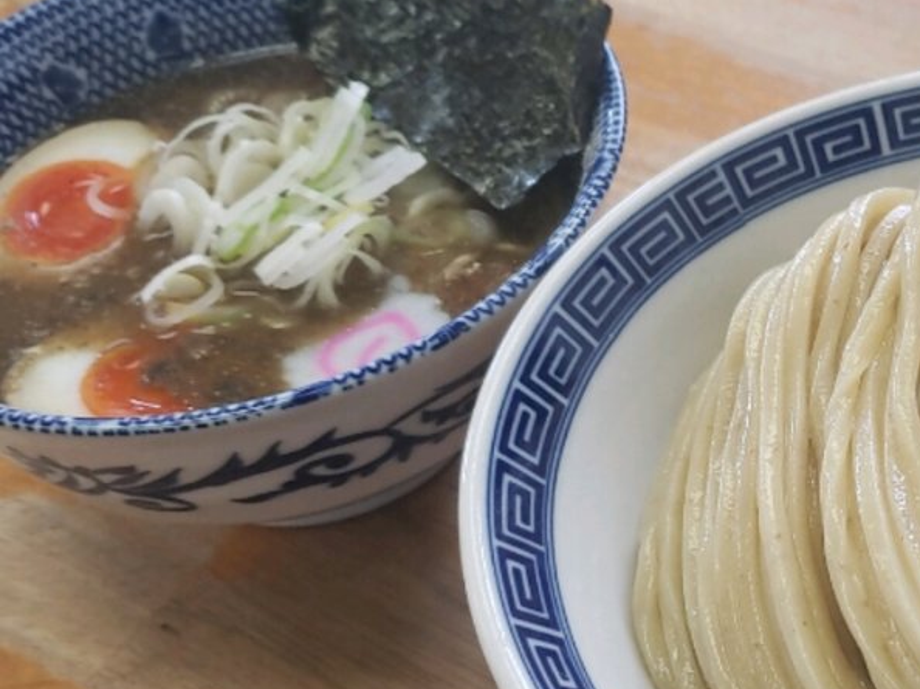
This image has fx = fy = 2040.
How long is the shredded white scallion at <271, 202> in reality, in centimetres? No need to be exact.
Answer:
7 cm
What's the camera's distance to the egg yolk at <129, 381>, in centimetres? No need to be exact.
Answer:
46 cm
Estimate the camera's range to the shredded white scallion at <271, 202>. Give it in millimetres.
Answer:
492 mm
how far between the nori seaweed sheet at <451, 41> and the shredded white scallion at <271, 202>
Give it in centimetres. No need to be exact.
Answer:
6 cm
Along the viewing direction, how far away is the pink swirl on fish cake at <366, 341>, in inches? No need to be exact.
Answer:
18 in
